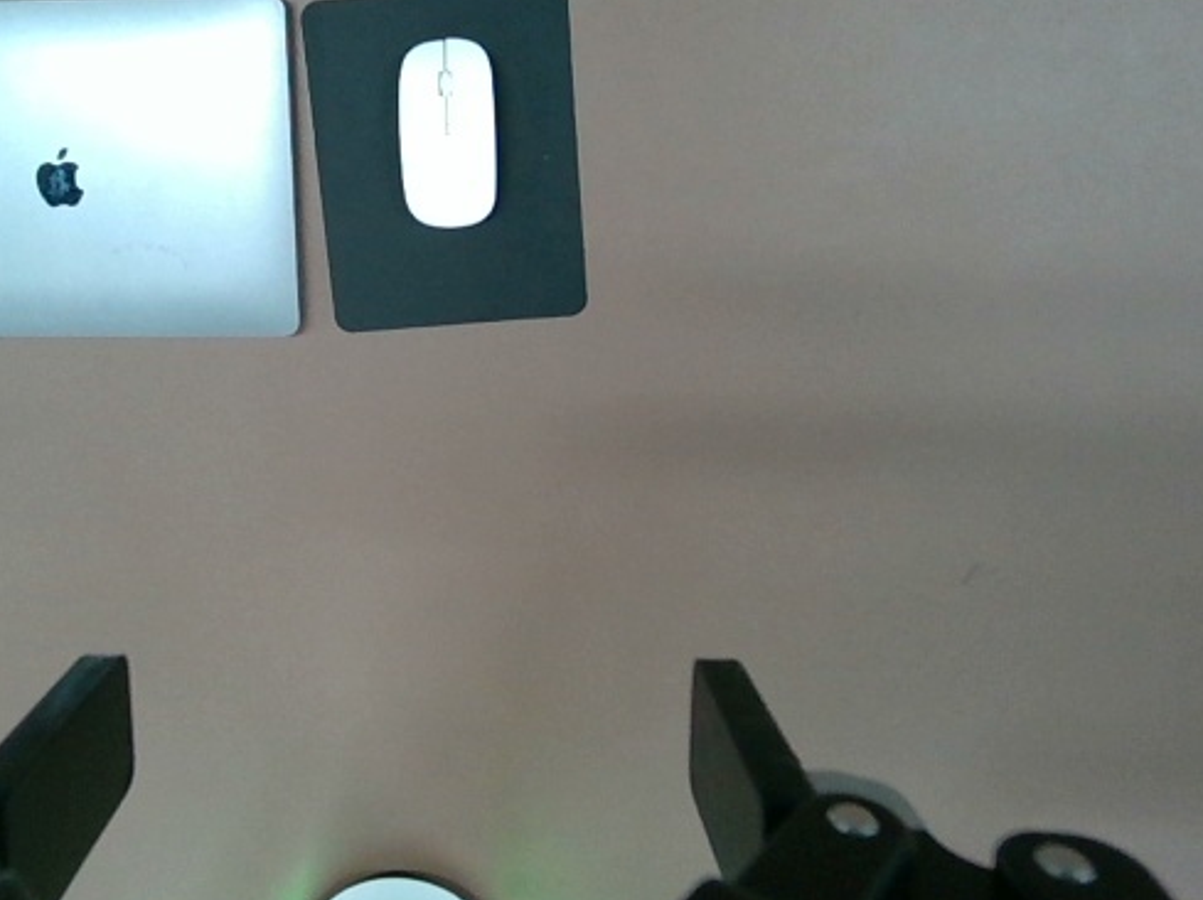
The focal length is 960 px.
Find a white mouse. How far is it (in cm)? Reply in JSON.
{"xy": [444, 84], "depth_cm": 58.4}
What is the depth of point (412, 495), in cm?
64.2
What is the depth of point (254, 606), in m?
0.662
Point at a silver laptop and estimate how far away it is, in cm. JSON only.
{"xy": [55, 165], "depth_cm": 60.2}
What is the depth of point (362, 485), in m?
0.642
